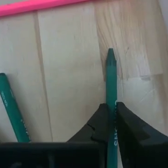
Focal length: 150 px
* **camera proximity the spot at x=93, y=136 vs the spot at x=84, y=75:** the spot at x=93, y=136
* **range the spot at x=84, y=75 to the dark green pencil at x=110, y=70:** 0.6 inches
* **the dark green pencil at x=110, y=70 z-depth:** 3.6 inches
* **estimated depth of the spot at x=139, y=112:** 3.6 inches
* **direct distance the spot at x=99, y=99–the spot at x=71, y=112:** 0.8 inches
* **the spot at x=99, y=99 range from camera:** 3.7 inches
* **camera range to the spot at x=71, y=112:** 3.8 inches
